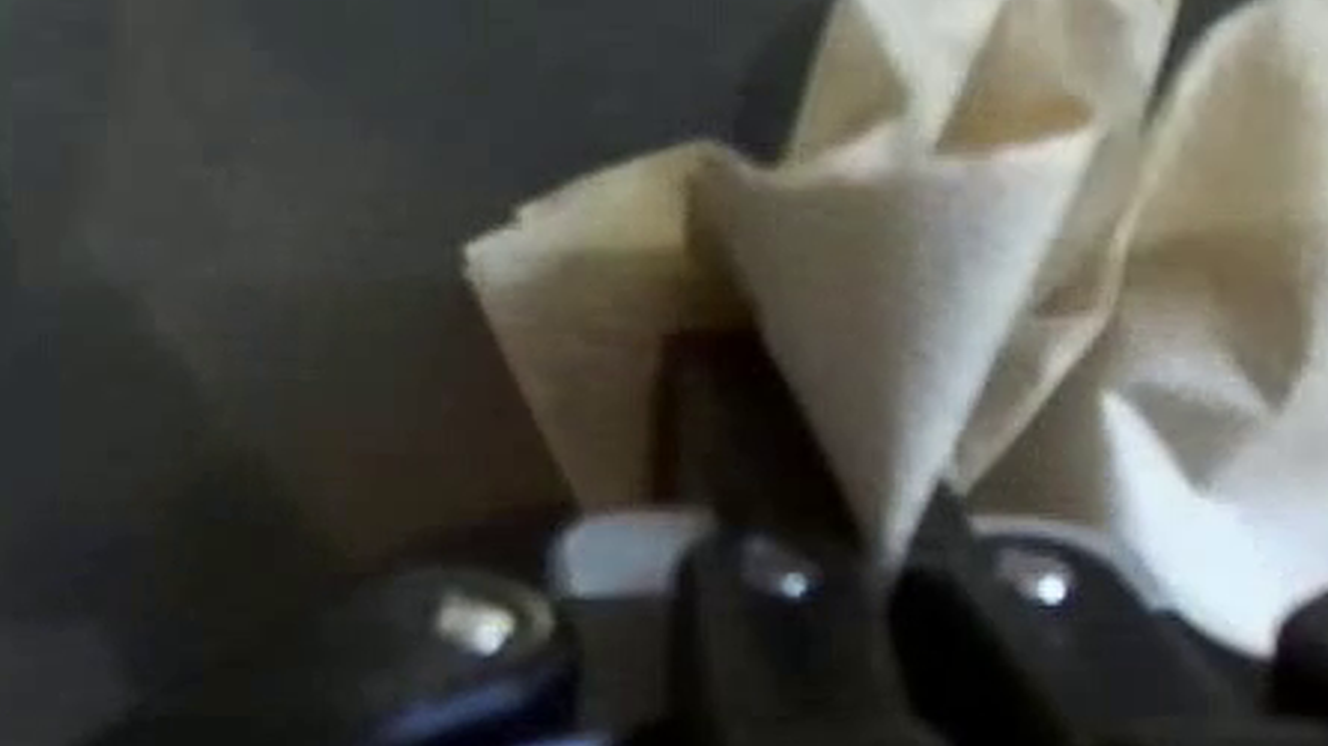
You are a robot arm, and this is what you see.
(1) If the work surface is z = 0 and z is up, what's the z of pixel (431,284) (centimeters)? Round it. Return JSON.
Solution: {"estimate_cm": 0}
